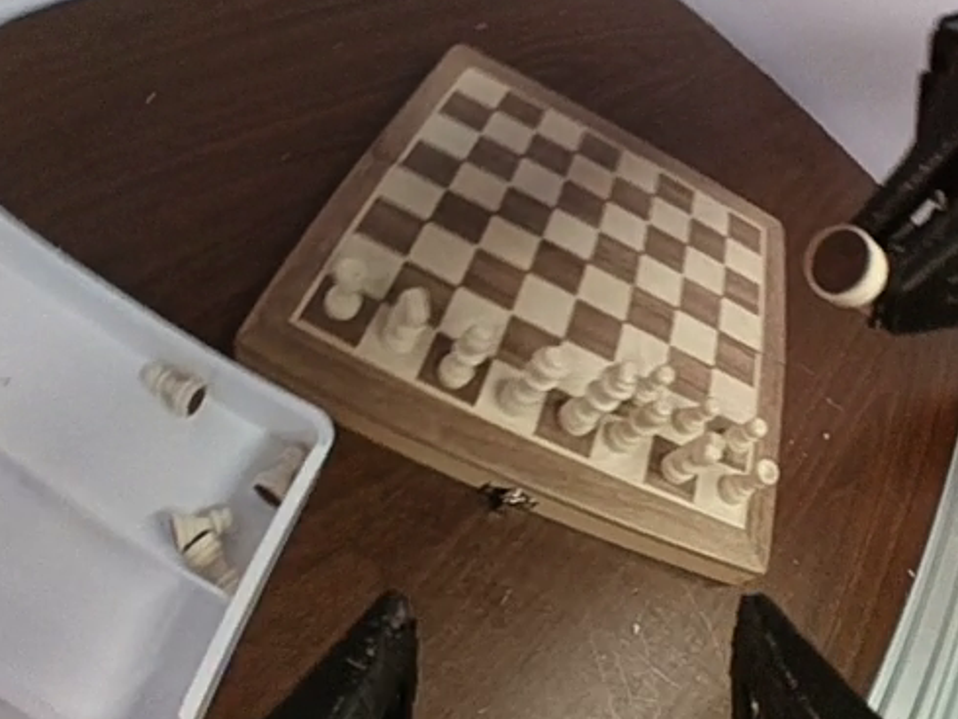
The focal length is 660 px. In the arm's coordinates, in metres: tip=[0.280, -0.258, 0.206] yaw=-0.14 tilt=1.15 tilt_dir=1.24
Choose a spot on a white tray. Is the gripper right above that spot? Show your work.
White tray: pixel (71, 628)
Spot straight below the gripper: (389, 687)
Offset right in the picture ≈ -0.134 m
Offset up in the picture ≈ -0.007 m (as if seen from straight overhead; perspective puts the point's pixel above the landing spot)
Picture right, in the arm's axes = (cos(yaw), sin(yaw)) = (cos(-0.14), sin(-0.14)) = (0.990, -0.140)
Picture up, in the arm's axes = (-sin(yaw), cos(yaw)) = (0.140, 0.990)
Move = offset right · picture right + offset up · picture up = -0.134 · (0.990, -0.140) + (-0.007) · (0.140, 0.990) = (-0.134, 0.012) m
Goal = tip + move = (0.280, -0.258) + (-0.134, 0.012) = (0.146, -0.246) m
Distance to move = √((-0.134)² + 0.012²) = 0.135 m
Lined up (within 0.02 m)? 0.135 ≥ 0.02, so no
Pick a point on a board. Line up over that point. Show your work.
Board: pixel (548, 229)
Spot straight below the gripper: (389, 687)
Offset right in the picture ≈ 0.052 m
Offset up in the picture ≈ 0.253 m
Picture right, in the arm's axes = (cos(yaw), sin(yaw)) = (cos(-0.14), sin(-0.14)) = (0.990, -0.140)
Picture up, in the arm's axes = (-sin(yaw), cos(yaw)) = (0.140, 0.990)
Move = offset right · picture right + offset up · picture up = 0.052 · (0.990, -0.140) + 0.253 · (0.140, 0.990) = (0.087, 0.243) m
Goal = tip + move = (0.280, -0.258) + (0.087, 0.243) = (0.367, -0.015) m
Distance to move = √(0.087² + 0.243²) = 0.258 m
Lined up before the move (within 0.02 m)? 0.258 ≥ 0.02, so no
